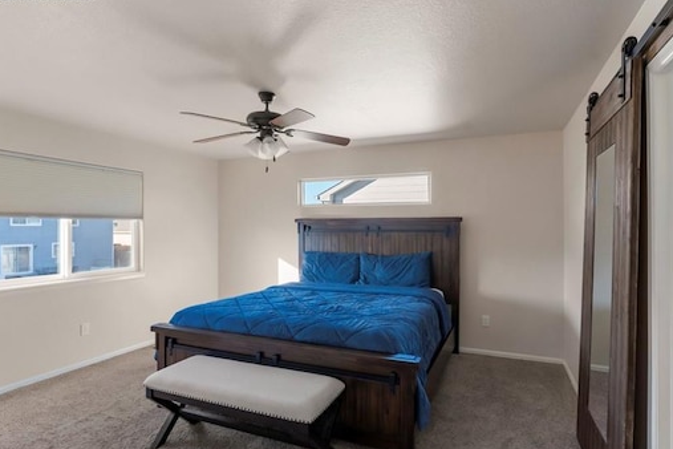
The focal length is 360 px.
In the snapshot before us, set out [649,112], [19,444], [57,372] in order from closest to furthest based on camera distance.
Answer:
[649,112], [19,444], [57,372]

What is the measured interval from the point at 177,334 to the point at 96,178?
2136mm

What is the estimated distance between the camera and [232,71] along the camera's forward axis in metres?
2.41

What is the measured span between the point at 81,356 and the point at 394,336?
3274mm

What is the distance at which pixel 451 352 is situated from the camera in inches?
149

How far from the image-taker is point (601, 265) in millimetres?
1873

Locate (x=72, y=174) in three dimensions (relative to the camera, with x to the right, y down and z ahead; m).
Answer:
(-2.55, -0.48, 3.69)

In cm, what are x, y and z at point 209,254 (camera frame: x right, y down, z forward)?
(-180, 43, 529)

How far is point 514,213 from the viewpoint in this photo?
12.3 ft

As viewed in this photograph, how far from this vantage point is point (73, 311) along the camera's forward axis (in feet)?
11.9

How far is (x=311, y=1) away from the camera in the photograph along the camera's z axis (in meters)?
1.65

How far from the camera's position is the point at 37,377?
332 cm

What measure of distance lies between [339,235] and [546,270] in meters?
2.33

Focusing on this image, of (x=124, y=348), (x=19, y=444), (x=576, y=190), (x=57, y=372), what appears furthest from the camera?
(x=124, y=348)

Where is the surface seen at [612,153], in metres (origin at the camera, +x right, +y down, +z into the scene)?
(1.38, -0.35, 1.74)

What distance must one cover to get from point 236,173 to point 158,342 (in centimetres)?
296

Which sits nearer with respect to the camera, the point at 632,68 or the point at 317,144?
the point at 632,68

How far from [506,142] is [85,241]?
14.9 feet

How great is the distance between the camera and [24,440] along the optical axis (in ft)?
7.79

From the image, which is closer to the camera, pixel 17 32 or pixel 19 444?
pixel 17 32

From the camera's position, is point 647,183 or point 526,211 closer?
point 647,183

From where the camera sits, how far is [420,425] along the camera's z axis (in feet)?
6.57

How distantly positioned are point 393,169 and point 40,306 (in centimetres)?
375
